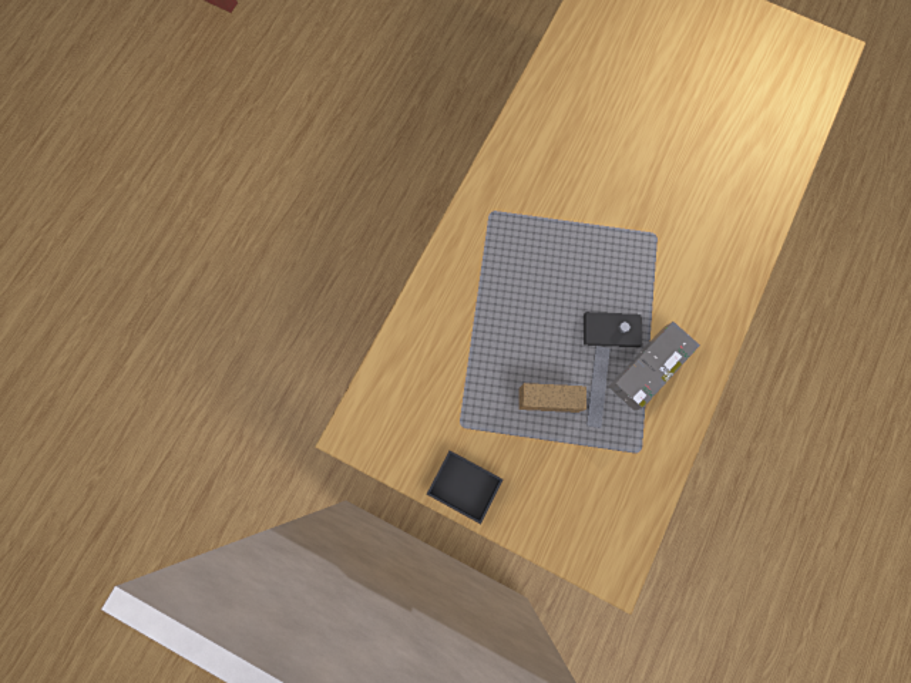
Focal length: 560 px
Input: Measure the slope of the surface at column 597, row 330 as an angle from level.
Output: 0 degrees
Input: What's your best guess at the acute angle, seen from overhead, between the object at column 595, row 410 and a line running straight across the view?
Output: 81 degrees
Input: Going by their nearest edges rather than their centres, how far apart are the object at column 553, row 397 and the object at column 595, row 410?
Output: 1.5 centimetres
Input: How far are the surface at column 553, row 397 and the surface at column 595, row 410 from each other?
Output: 9.2 centimetres
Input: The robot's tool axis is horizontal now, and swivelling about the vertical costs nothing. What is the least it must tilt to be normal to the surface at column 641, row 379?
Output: 90 degrees
